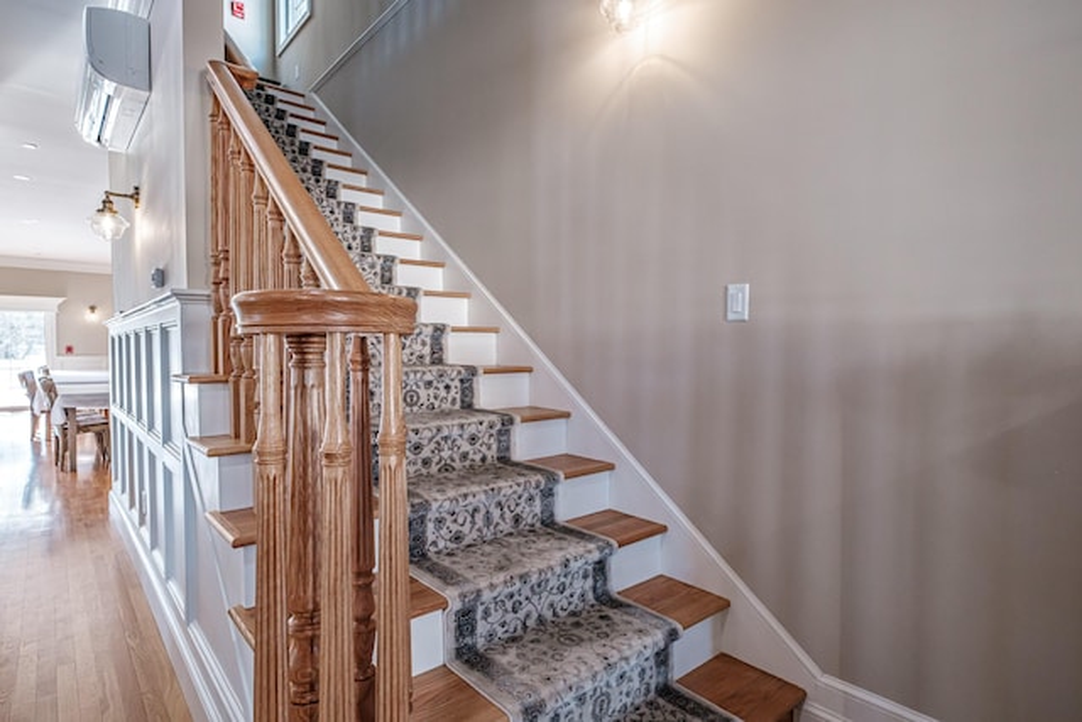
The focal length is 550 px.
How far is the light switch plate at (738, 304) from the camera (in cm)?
176.0
